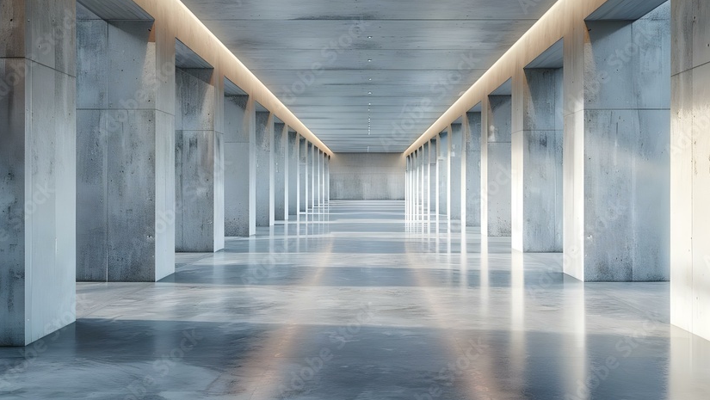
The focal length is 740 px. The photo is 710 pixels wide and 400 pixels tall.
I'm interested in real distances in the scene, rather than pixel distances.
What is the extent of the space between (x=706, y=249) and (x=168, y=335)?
661 centimetres

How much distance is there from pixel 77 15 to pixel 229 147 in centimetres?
1079

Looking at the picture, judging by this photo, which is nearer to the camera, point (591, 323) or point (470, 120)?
point (591, 323)

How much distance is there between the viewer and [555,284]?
540 inches

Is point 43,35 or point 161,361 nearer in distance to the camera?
point 161,361

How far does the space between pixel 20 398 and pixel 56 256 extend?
3541mm

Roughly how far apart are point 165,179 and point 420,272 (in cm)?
556

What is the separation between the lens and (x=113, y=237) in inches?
561

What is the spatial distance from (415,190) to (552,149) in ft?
146

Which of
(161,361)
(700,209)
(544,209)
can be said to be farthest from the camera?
(544,209)

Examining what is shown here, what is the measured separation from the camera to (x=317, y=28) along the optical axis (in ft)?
58.9

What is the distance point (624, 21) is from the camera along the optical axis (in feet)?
47.1

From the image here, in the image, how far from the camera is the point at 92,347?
27.2 feet

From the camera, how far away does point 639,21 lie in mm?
14414

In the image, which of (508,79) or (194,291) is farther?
(508,79)

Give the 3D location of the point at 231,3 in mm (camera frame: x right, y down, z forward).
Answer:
(-2635, -4177, 15703)

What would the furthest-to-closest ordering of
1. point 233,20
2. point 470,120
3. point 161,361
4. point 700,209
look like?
point 470,120 > point 233,20 > point 700,209 > point 161,361

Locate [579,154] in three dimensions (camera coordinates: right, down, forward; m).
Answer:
(4.50, -0.91, 14.66)

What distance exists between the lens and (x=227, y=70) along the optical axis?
21.6m

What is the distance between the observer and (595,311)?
10678 mm

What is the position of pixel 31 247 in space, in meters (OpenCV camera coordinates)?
(-3.81, 0.56, 8.77)

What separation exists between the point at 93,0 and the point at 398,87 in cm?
1622

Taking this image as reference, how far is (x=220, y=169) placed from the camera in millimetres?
20873
